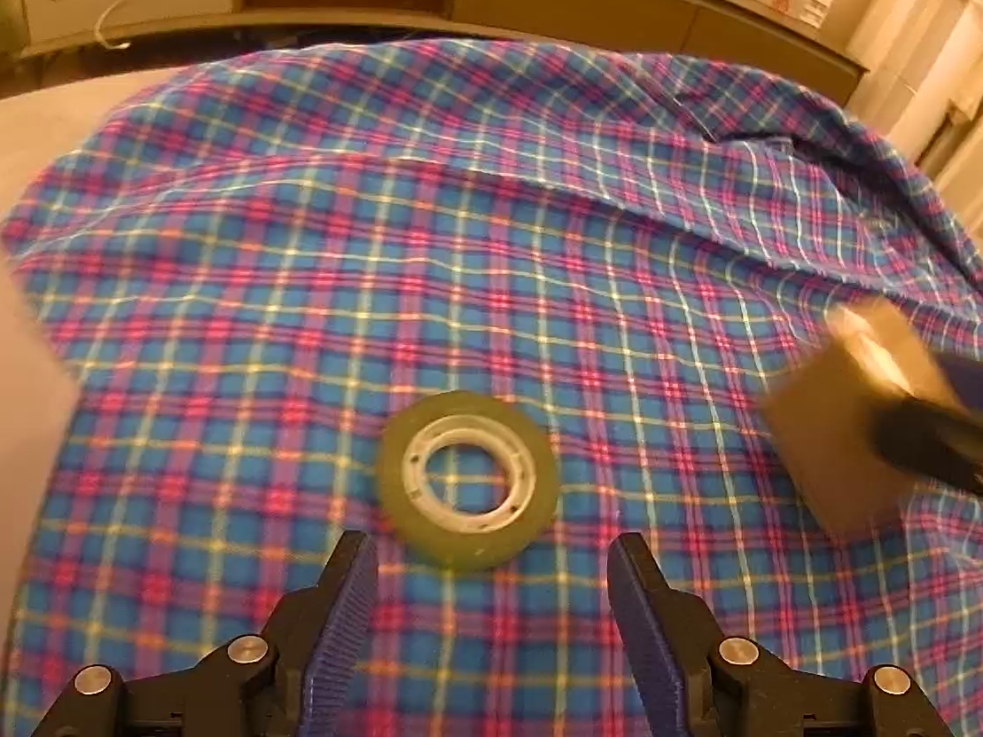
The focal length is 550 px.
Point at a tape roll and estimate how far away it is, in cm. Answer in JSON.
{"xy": [463, 541], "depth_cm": 13.4}
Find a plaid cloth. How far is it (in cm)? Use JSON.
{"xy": [285, 248], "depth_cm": 18.1}
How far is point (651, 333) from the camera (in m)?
0.192
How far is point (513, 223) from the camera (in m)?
0.205
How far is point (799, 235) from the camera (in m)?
0.256
